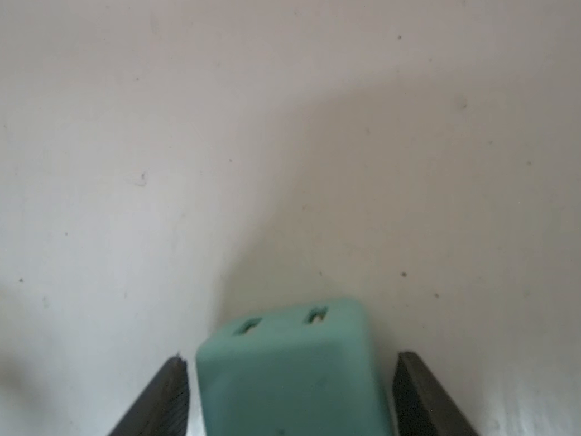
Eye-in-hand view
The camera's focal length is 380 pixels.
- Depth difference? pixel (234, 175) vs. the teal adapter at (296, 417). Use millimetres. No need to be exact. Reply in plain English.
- The extra depth of pixel (234, 175) over the teal adapter at (296, 417) is 29 mm.
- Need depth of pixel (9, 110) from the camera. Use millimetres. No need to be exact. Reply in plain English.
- Along the camera's viewing axis, pixel (9, 110) is 130 mm out.
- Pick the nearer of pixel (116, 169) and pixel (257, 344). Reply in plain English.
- Between pixel (116, 169) and pixel (257, 344), the one closer to the camera is pixel (257, 344).
